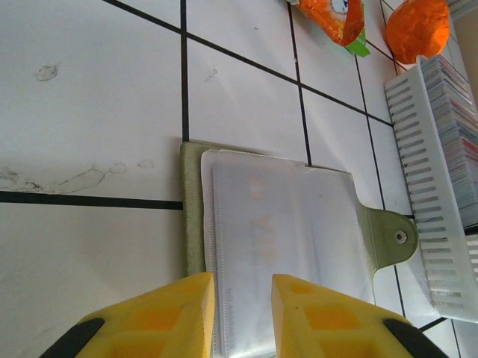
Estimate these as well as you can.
The lateral move that lines the hand up with the white slotted tray at x=449, y=253 is 0.19 meters right.
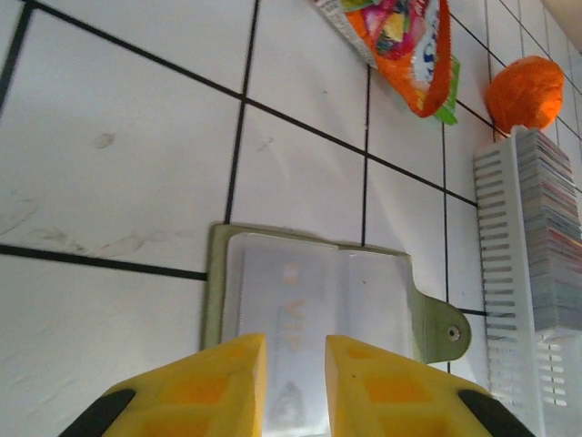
The lateral move that lines the hand up with the slotted white tray at x=534, y=375 is 0.18 meters right.
